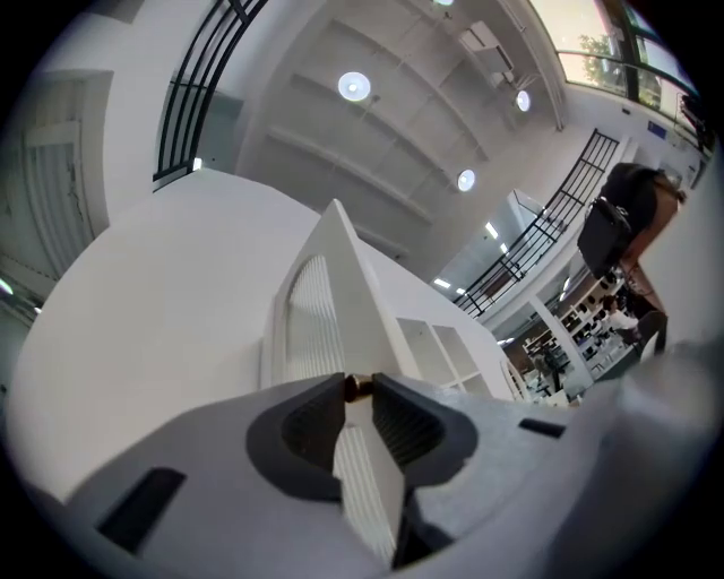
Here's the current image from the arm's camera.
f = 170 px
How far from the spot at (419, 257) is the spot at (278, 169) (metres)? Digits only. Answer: 5.27
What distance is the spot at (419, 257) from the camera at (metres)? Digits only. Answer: 6.18
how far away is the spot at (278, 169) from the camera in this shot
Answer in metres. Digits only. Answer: 3.22
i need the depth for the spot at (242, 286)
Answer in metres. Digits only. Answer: 0.65
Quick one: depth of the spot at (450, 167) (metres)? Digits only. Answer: 4.01
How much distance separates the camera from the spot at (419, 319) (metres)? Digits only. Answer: 0.79
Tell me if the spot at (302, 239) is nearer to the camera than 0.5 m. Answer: No.
